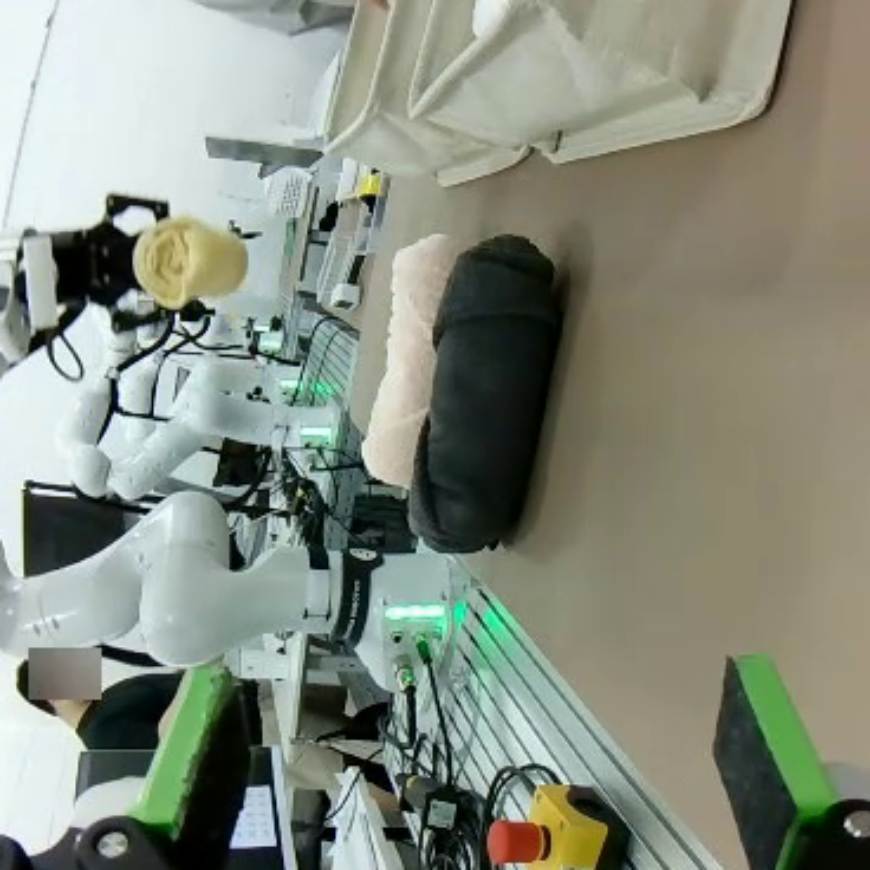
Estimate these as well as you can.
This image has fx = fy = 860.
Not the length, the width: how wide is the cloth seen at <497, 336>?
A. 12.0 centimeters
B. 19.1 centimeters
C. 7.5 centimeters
C.
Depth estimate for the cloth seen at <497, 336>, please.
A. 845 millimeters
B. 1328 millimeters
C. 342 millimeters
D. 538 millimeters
D.
